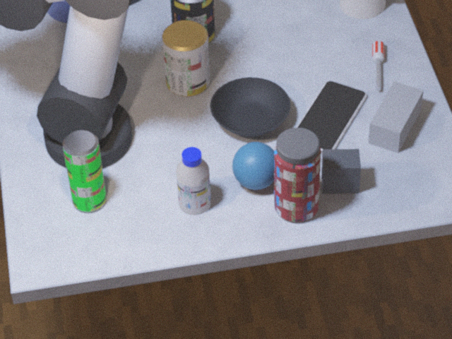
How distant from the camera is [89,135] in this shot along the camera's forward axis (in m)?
1.948

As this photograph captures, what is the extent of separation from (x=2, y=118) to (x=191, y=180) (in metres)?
0.393

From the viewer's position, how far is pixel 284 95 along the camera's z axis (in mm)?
2144

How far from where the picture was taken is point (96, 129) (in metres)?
2.012

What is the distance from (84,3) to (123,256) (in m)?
0.388

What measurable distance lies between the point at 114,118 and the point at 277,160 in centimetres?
32.6

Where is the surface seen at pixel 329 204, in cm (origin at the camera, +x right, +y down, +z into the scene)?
(15.9, 5.4, 202.3)

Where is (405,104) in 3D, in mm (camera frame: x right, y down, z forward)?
(287, -103, 2100)

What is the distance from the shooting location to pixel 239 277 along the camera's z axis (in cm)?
308.4

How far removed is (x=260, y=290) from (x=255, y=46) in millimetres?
930

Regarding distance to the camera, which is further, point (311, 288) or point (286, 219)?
point (311, 288)

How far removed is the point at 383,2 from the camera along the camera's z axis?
2.305 meters

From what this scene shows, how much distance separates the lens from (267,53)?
2.257 metres

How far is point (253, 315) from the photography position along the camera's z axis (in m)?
3.009

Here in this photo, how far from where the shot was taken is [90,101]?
1.991 metres

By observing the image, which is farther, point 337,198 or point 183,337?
point 183,337
